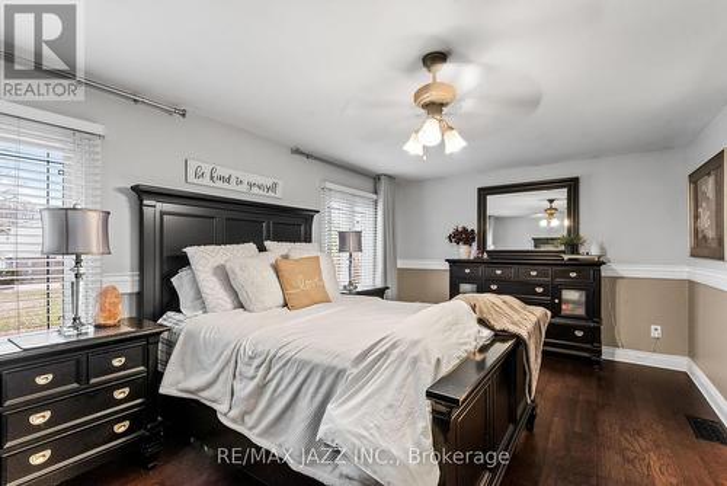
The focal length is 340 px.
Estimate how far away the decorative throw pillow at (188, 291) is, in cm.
235.9
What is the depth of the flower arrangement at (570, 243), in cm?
395.7
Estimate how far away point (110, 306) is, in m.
1.995
